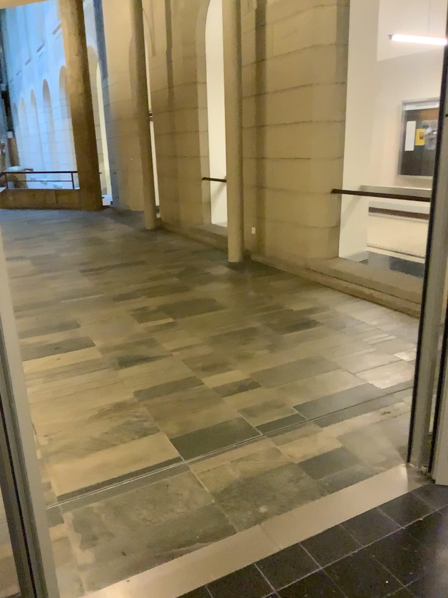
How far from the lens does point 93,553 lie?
1.87 meters

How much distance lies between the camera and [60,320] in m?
4.45

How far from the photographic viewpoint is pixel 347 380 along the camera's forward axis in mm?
3207

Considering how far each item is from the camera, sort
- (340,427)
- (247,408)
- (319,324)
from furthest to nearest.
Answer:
(319,324) > (247,408) > (340,427)

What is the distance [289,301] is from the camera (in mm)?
4812

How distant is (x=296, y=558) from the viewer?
185 cm

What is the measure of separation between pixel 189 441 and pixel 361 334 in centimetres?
193

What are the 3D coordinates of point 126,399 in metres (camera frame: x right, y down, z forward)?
(-0.59, 0.66, 3.04)

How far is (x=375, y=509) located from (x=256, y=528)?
1.68ft

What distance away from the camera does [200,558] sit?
185 centimetres

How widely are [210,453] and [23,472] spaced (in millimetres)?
1311

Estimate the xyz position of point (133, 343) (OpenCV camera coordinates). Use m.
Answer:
(-0.71, 0.40, 3.91)

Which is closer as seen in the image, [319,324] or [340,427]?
[340,427]

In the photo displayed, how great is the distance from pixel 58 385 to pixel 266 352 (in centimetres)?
147

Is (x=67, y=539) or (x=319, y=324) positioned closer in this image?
(x=67, y=539)

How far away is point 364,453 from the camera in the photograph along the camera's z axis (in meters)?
2.45

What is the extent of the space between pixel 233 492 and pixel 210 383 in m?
1.09

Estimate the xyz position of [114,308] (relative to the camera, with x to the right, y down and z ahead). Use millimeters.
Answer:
(-1038, 152, 4738)

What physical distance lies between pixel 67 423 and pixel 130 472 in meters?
0.62

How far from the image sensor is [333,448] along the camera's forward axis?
2.49 metres

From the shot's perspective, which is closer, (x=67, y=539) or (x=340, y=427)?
(x=67, y=539)

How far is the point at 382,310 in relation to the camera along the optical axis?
448cm

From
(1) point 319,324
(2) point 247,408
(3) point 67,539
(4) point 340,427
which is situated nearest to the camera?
(3) point 67,539
